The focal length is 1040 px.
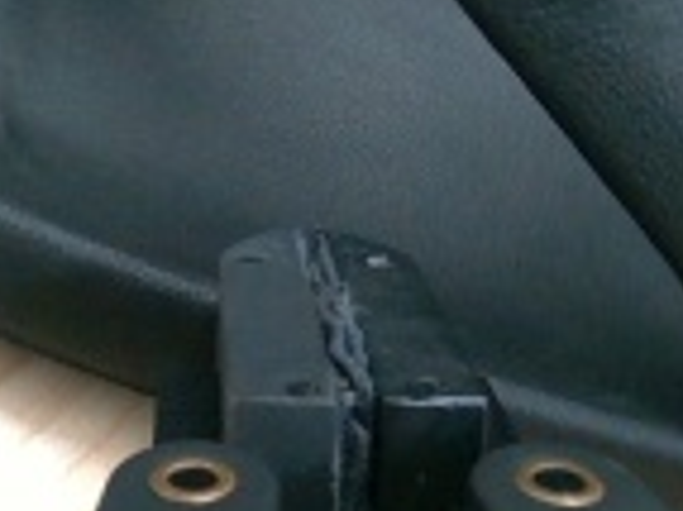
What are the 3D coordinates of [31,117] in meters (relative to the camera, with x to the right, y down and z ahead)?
(-0.033, -0.015, 0.108)

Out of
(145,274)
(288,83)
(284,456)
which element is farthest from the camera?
(288,83)

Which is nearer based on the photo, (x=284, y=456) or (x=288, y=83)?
(x=284, y=456)

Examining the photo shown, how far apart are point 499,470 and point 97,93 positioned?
64 millimetres

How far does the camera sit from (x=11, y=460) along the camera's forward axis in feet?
0.373

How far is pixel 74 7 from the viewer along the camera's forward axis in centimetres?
12.0

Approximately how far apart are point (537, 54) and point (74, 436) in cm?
6.7

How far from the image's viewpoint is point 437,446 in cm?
7.8

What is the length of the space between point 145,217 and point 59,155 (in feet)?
0.038

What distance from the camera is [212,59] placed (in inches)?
4.90

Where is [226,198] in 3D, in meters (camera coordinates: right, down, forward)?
(-0.013, -0.006, 0.113)

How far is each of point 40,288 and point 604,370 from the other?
5.6 centimetres

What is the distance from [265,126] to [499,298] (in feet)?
0.109

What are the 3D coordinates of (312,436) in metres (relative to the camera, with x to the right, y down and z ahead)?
(-0.002, 0.013, 0.076)

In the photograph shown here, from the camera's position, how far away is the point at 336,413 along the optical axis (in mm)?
76

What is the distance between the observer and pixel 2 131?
0.105 meters

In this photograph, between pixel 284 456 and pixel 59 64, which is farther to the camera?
pixel 59 64

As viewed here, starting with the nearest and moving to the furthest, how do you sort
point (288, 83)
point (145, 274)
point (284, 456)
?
point (284, 456) → point (145, 274) → point (288, 83)

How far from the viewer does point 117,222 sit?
102 millimetres

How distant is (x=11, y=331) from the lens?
4.63 inches

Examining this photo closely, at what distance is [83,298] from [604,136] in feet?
0.160

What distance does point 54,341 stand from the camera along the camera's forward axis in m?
0.114
